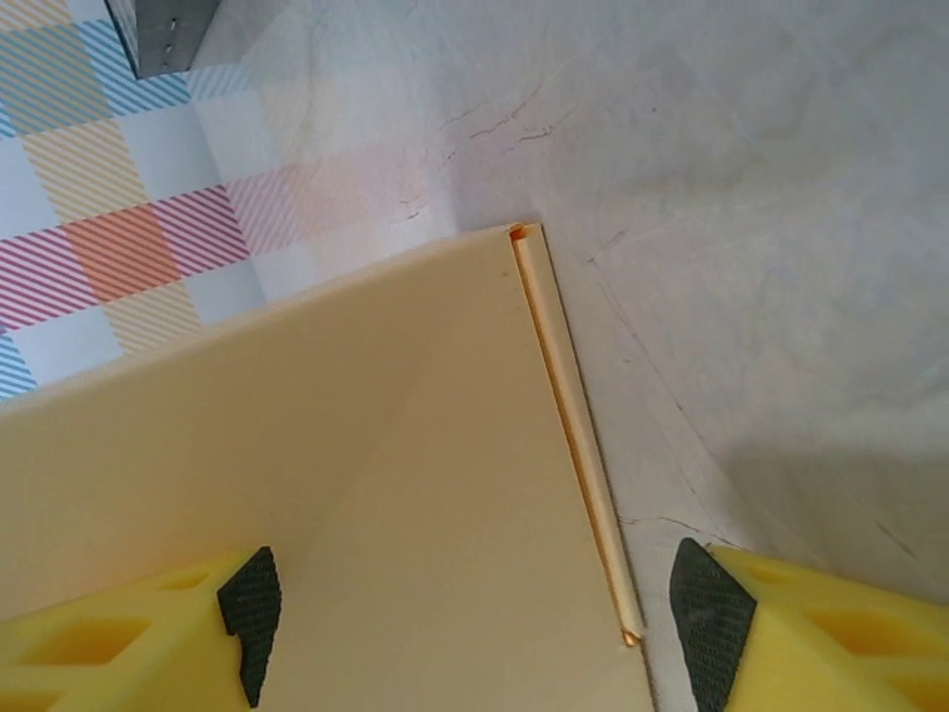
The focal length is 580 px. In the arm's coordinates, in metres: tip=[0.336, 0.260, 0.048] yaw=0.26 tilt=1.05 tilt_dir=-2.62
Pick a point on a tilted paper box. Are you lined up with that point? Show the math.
Tilted paper box: pixel (341, 490)
Spot straight below the gripper: (665, 471)
Error right in the picture ~ -0.027 m
Error up in the picture ~ 0.001 m
Picture right, in the arm's axes = (cos(yaw), sin(yaw)) = (cos(0.26), sin(0.26)) = (0.966, 0.257)
Picture up, in the arm's axes = (-sin(yaw), cos(yaw)) = (-0.257, 0.966)
Move = error right * picture right + error up * picture up = -0.027 * (0.966, 0.257) + 0.001 * (-0.257, 0.966) = (-0.026, -0.006) m
New position = tip + move = (0.336, 0.260) + (-0.026, -0.006) = (0.310, 0.254) m
Distance to move = sqrt((-0.026)**2 + (-0.006)**2) = 0.027 m
Lined up (within 0.02 m)? 0.027 >= 0.02, so no
